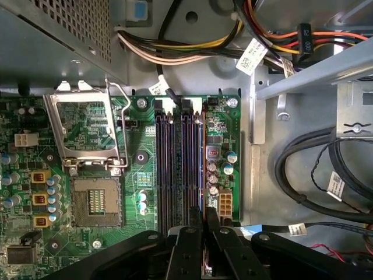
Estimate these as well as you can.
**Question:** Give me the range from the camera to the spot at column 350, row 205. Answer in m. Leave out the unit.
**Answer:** 0.193

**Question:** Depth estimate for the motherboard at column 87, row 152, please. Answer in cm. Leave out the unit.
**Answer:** 18.0

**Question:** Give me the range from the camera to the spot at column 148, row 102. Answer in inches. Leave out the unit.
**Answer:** 7.2

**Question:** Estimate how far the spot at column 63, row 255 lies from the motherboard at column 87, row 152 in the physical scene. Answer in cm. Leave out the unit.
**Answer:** 9.4

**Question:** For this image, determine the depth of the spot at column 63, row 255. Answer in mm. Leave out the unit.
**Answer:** 193

